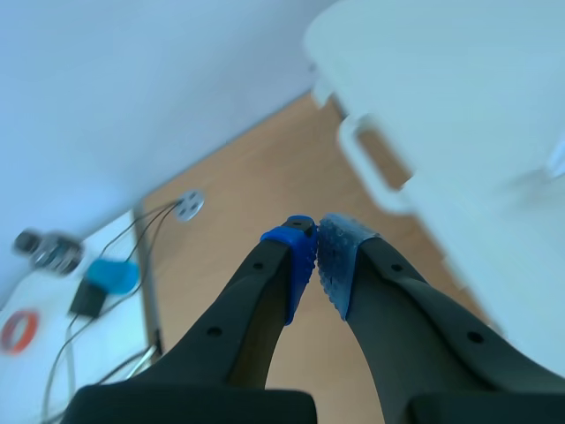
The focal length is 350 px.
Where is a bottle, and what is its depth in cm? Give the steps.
Location: (56, 252)
Opposite edges: (43, 269), (53, 231)
Size in the image = sqrt((53 - 43)^2 + (269 - 231)^2) = 39 px
Real size: about 6.7 cm
Distance from the camera = focal length * real size / size in the image = 350 * 6.7 / 39 = 60.1 cm
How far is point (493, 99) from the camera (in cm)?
33.1
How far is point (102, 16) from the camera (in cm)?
53.9
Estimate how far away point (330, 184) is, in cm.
62.8
